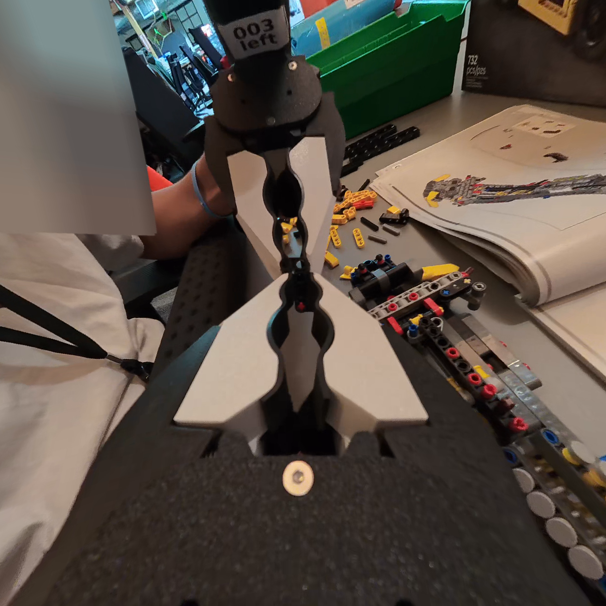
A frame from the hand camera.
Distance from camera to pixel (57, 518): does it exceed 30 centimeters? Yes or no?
No
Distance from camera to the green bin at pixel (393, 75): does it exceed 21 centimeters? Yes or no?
Yes
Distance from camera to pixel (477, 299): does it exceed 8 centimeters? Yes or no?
Yes
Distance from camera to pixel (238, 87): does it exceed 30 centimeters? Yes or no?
No
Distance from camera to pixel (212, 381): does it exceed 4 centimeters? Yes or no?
Yes
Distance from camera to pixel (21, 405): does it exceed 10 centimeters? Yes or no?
Yes
